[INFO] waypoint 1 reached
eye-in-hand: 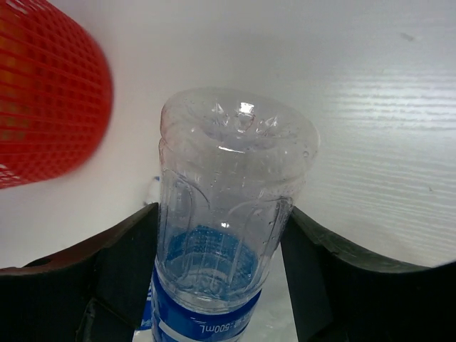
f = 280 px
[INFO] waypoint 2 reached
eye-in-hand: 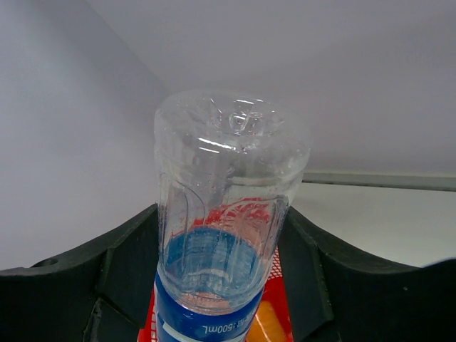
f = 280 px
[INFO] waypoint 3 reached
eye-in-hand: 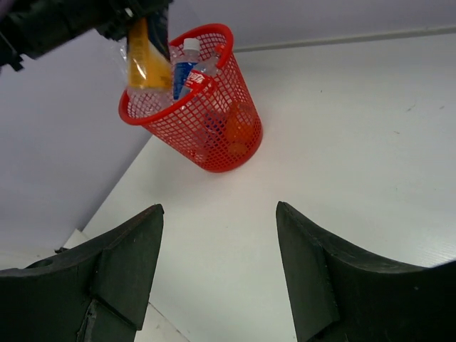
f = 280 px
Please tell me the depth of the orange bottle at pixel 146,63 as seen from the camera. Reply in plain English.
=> Measured from the camera, the orange bottle at pixel 146,63 is 15.5 inches away.
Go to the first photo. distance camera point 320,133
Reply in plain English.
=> Measured from the camera, point 320,133 is 8.8 inches away.
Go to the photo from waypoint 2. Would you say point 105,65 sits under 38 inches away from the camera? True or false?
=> true
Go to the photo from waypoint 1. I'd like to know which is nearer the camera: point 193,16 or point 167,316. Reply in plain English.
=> Checking point 193,16 against point 167,316, the one with less depth is point 167,316.
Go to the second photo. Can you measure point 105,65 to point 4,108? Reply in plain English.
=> Measured in 3D, the distance from point 105,65 to point 4,108 is 7.5 inches.
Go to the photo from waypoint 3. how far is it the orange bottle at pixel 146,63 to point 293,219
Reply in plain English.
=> The Euclidean distance from the orange bottle at pixel 146,63 to point 293,219 measures 14.2 inches.
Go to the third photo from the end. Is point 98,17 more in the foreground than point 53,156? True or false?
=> false
